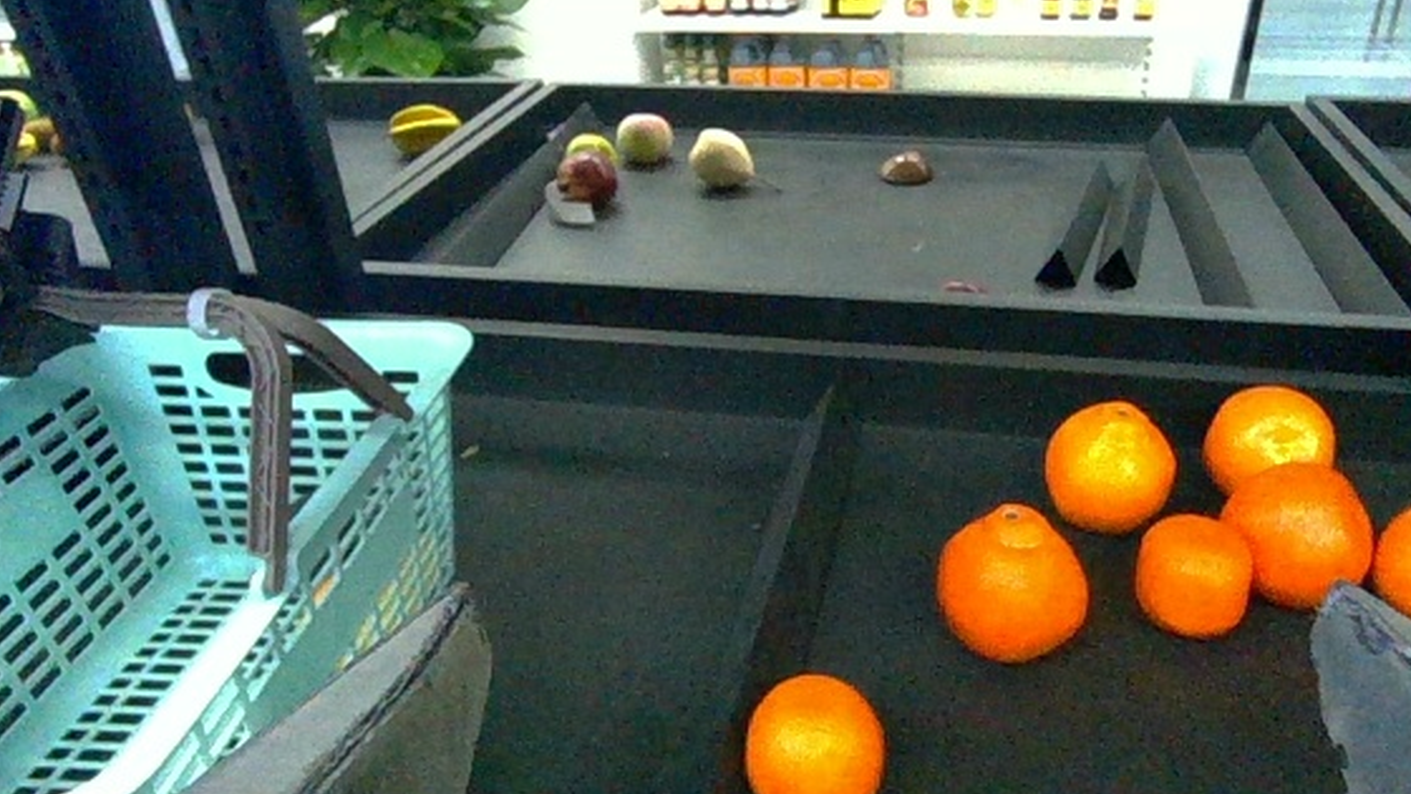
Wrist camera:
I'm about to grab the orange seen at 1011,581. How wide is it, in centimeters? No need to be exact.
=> Best guess: 10 centimeters.
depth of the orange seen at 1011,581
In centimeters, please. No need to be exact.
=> It's roughly 63 centimeters from the lens.
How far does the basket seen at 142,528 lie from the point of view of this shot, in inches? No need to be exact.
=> The camera is 28 inches from the basket seen at 142,528.
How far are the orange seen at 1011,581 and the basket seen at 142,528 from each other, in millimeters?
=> 618 millimeters
